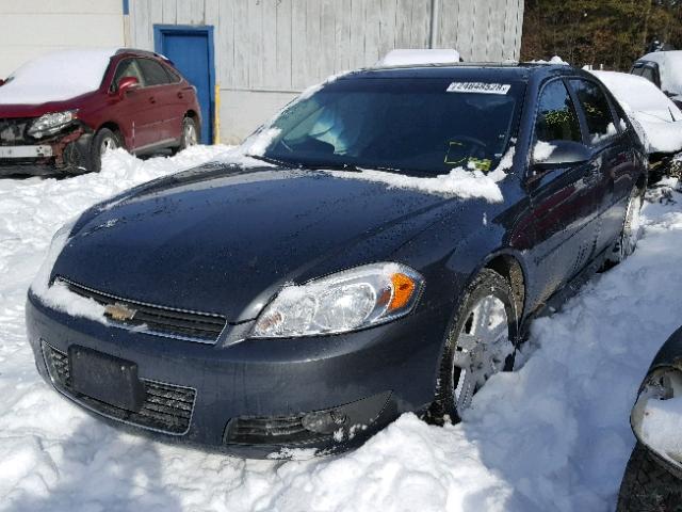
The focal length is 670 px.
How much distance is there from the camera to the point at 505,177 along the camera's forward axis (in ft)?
9.91

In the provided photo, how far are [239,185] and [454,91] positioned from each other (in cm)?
124

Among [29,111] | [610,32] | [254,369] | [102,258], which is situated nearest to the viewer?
[254,369]

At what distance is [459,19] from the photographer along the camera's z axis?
1230cm

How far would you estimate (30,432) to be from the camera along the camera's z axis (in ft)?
8.82

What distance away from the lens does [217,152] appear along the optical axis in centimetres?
1053

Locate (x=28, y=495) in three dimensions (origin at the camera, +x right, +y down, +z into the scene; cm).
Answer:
(-110, 84, 233)

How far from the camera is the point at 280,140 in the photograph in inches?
149

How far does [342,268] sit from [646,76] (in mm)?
11022

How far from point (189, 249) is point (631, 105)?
6.93 metres

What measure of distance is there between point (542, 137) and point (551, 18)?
33844 mm

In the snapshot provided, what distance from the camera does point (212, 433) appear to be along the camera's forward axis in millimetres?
2203

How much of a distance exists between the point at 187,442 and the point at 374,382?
662 millimetres

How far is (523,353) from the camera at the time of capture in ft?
11.0

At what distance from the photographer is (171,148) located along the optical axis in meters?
10.1

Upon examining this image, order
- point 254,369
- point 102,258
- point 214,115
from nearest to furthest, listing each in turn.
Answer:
point 254,369
point 102,258
point 214,115

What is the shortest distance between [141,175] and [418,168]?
554 centimetres

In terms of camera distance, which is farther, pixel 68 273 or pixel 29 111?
pixel 29 111

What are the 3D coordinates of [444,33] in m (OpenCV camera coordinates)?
(1.93, -4.13, 12.38)

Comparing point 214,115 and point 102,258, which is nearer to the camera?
point 102,258

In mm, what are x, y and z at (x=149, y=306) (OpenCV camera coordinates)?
(-651, 172, 2266)

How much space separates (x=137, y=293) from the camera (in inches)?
90.5

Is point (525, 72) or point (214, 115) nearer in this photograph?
point (525, 72)
